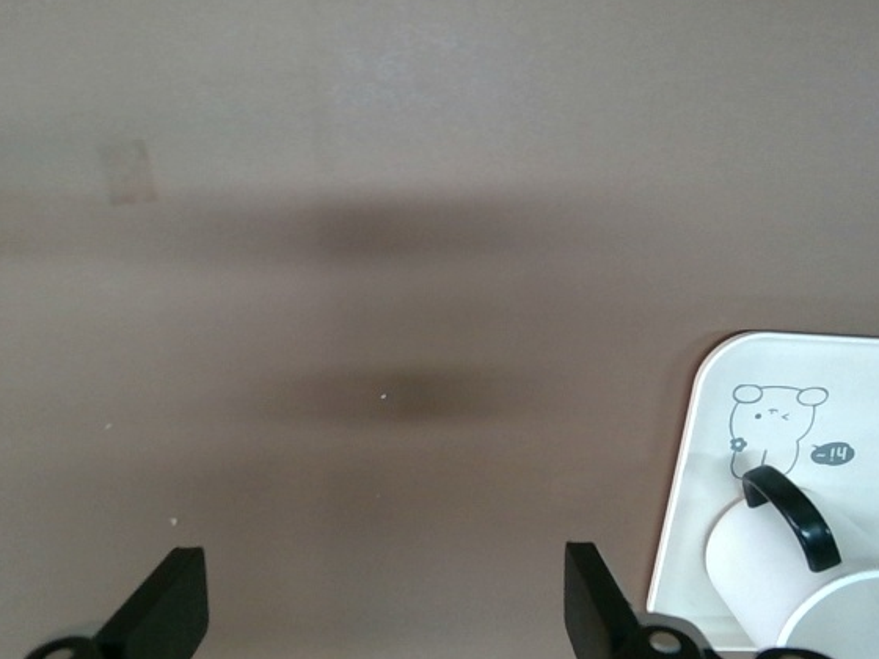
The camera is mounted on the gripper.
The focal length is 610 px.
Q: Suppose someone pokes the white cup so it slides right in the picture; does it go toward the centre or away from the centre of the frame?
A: Away from the centre
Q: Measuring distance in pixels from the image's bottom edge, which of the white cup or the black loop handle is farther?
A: The black loop handle
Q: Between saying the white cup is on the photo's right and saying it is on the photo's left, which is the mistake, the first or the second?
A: The second
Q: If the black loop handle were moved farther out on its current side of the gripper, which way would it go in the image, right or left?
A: Right
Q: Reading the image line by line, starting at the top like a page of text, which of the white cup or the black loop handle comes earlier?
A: The black loop handle
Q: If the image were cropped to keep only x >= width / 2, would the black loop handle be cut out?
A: No
